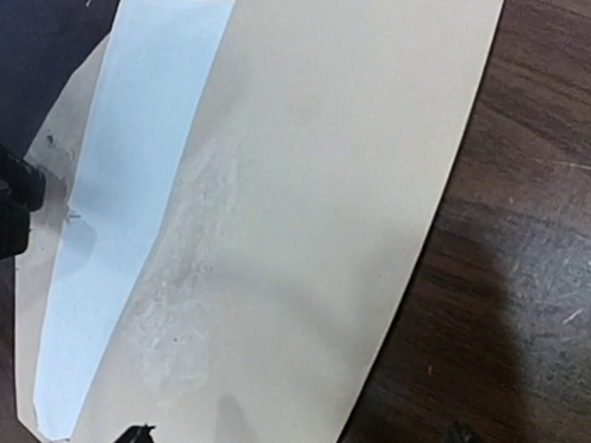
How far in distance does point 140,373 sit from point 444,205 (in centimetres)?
11.5

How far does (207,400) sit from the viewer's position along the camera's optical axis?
0.467ft

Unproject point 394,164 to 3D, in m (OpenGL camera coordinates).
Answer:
(0.028, 0.016, -0.130)

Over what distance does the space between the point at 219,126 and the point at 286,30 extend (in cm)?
4.0

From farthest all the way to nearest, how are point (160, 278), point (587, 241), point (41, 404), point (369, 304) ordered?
point (41, 404) → point (160, 278) → point (369, 304) → point (587, 241)

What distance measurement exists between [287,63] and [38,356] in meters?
0.159

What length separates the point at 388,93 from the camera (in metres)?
0.134

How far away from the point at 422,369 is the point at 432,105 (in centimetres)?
7.3

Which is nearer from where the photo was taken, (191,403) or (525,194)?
(525,194)

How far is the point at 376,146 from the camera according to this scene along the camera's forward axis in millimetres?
133

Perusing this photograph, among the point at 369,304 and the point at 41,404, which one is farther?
the point at 41,404

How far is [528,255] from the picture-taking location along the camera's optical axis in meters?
0.112

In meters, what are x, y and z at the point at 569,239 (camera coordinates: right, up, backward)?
(0.070, -0.005, -0.108)

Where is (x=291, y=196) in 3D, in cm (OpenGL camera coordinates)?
(-0.1, 0.7, -14.1)

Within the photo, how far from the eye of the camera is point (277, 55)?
0.499 ft

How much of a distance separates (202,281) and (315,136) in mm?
58

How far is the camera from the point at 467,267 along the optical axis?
119 mm

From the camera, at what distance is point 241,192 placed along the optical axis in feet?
0.488

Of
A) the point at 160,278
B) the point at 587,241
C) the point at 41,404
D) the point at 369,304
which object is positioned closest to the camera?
the point at 587,241

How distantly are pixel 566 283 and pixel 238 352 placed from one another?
0.313ft

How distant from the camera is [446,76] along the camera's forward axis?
0.128 meters

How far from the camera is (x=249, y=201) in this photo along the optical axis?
147 millimetres
